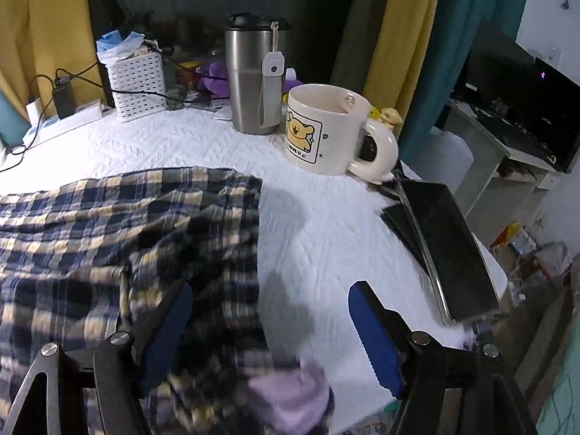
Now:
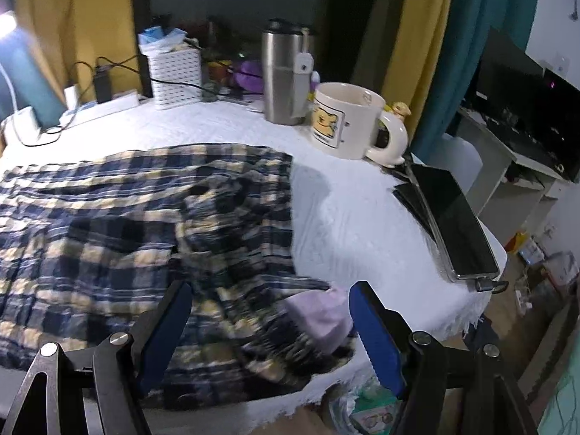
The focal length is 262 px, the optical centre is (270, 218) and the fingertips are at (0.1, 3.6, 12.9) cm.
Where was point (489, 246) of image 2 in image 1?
[488, 275]
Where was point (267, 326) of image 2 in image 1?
[226, 419]
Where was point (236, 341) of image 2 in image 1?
[194, 431]
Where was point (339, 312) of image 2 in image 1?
[310, 398]
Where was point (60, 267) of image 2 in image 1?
[14, 337]
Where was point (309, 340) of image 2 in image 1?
out of view
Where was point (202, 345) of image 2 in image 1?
[160, 432]
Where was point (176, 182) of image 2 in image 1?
[128, 222]
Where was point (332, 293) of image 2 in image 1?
[300, 374]
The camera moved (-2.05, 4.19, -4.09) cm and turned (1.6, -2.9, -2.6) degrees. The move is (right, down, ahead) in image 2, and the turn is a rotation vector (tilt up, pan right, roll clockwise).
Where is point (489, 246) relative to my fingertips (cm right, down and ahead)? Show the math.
In image 1: (488, 275)
Lens distortion: too large to triangulate
Depth by eye ≈ 21.3 cm
Right of the camera ≈ 24.3 cm
Down from the camera ≈ 3.1 cm
From the fingertips = (right, down, depth) - fingertips = (24.3, 3.1, 21.3) - (0.1, 3.6, 12.9) = (24.2, -0.5, 8.4) cm
Between the fingers? no
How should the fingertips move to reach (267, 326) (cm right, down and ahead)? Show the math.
In image 1: (226, 419)
Lens distortion: too large to triangulate
Depth by eye ≈ 14.3 cm
Right of the camera ≈ -0.1 cm
Down from the camera ≈ 6.2 cm
From the fingertips = (right, down, depth) - fingertips = (-0.1, 6.2, 14.3) - (0.1, 3.6, 12.9) = (-0.2, 2.6, 1.4) cm
Between the fingers? no
